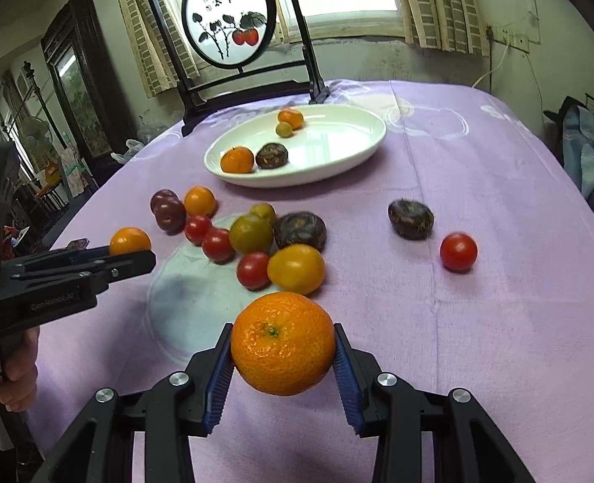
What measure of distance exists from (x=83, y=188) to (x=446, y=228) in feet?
7.087

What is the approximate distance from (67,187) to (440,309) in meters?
2.415

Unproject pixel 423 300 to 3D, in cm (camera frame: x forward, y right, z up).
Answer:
(16.6, 9.1, -4.0)

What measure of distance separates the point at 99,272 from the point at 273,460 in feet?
0.495

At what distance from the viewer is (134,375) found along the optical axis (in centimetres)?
16.2

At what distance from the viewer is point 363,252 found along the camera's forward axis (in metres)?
0.210

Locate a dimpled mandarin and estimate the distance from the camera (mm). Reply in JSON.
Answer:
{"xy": [282, 343], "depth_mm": 88}

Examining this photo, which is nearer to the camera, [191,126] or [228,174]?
[228,174]

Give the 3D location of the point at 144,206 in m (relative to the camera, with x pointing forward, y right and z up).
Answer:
(0.358, -0.241, 0.060)

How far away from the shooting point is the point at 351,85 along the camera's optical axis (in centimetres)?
55.0

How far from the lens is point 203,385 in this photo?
69 mm

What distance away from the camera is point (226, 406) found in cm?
13.8

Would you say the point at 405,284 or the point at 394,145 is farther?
the point at 394,145

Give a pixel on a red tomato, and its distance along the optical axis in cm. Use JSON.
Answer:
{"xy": [457, 252], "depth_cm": 16.4}

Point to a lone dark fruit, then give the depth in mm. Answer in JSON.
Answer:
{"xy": [411, 218], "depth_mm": 200}

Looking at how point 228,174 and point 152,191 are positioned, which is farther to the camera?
point 152,191

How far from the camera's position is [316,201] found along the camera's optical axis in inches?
10.60

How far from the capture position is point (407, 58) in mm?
822

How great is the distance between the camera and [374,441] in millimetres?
107

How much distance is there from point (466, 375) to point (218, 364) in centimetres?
14.4
